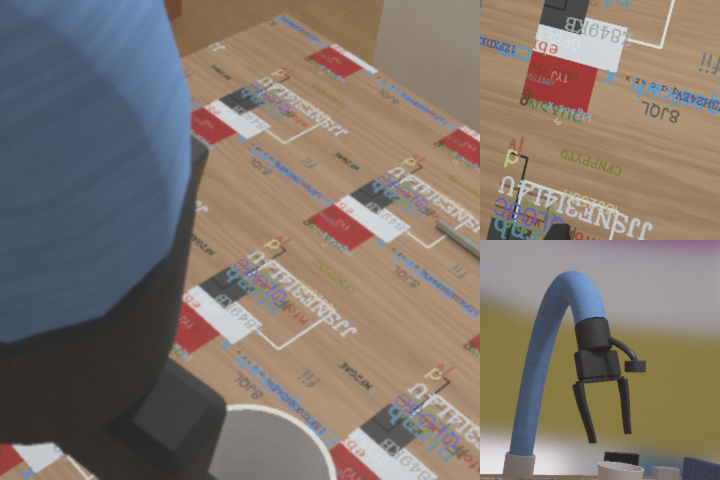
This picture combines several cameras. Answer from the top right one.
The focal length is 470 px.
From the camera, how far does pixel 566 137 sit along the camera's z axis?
0.284m

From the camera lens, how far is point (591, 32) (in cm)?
27.5

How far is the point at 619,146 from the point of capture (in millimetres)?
274

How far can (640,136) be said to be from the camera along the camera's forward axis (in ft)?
0.885

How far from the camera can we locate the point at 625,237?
0.907 feet
